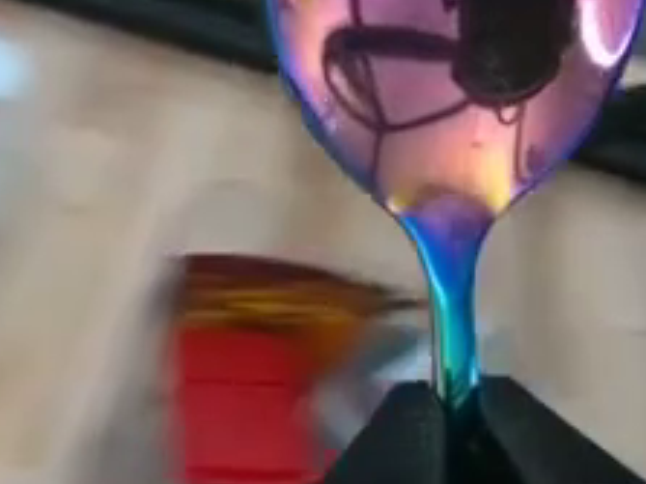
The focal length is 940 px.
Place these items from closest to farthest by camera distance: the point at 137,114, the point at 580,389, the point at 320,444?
1. the point at 320,444
2. the point at 580,389
3. the point at 137,114

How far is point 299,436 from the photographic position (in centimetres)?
31.2

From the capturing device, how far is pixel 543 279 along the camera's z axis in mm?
544

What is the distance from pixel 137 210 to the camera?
0.500 m

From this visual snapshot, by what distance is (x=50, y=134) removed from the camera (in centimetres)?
52.5

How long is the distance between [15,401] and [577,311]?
0.307 m

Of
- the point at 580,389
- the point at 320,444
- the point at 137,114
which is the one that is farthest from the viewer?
the point at 137,114

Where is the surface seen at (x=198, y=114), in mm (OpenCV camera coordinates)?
(-74, -76, 573)

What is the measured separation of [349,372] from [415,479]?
242 mm

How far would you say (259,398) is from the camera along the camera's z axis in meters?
0.317

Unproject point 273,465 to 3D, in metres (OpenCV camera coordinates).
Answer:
(-0.015, 0.072, 0.302)

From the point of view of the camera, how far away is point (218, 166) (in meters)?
0.543

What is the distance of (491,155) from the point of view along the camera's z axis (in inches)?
4.15

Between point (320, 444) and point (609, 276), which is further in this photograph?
point (609, 276)

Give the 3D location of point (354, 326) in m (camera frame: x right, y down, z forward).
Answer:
(0.012, 0.030, 0.330)

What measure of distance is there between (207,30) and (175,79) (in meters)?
0.045

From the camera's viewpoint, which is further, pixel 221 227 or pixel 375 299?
pixel 221 227

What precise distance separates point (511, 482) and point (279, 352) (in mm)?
254

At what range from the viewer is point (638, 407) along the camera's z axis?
0.486 metres

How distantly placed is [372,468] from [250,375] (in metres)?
0.246

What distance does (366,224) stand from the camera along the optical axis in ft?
1.762

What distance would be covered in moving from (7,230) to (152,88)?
153 millimetres

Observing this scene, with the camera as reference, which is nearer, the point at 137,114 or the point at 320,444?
the point at 320,444
